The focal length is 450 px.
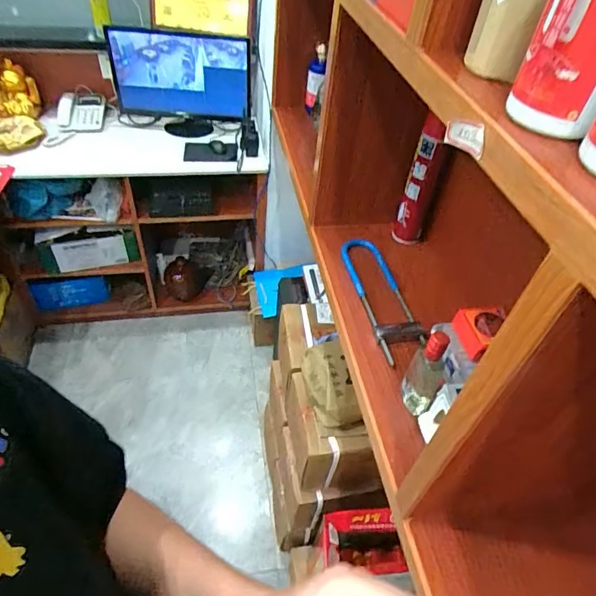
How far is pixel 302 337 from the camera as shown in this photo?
1.212 m

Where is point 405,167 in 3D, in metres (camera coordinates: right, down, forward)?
(0.225, -0.273, 0.938)

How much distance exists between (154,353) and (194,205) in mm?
711

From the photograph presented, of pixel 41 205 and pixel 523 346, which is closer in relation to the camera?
pixel 523 346

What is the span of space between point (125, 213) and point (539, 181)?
1646 millimetres

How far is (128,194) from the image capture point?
1680 mm

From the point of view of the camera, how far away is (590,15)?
0.299m

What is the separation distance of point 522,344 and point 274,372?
1153mm

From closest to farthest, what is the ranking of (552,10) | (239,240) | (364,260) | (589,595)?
(552,10) → (589,595) → (364,260) → (239,240)

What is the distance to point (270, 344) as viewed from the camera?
2076mm

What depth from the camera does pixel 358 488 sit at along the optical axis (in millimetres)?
1160

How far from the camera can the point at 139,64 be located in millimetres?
1616

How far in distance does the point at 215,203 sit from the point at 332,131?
85.1cm

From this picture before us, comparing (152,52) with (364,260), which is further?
(152,52)

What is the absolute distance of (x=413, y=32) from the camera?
492 mm

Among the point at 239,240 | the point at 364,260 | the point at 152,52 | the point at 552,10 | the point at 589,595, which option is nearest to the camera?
the point at 552,10

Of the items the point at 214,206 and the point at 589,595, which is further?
the point at 214,206

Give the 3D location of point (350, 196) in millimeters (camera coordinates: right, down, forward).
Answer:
(124, -243, 1073)

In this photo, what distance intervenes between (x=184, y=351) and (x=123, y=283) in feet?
1.371

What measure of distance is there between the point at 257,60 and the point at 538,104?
5.269 ft

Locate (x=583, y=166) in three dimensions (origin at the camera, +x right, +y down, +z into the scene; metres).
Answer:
(0.210, -0.097, 0.330)

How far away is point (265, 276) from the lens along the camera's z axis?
78.97 inches

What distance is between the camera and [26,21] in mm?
1534
